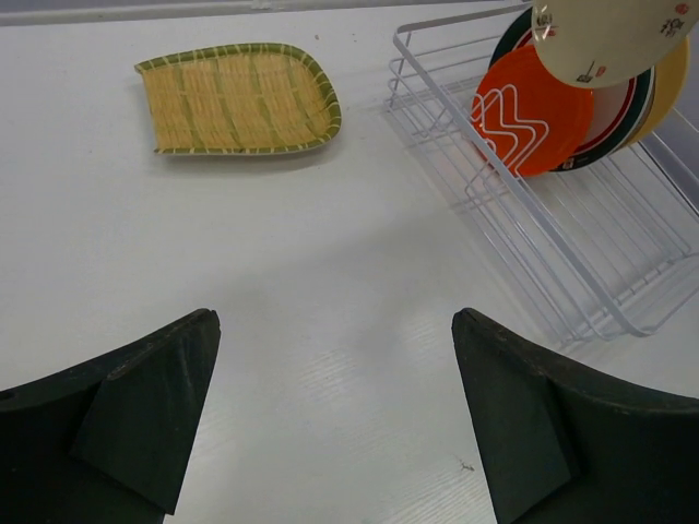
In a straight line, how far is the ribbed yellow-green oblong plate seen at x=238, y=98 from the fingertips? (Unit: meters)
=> 0.429 meters
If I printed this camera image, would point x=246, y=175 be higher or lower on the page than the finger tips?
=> higher
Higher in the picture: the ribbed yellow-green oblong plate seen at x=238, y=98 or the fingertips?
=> the ribbed yellow-green oblong plate seen at x=238, y=98
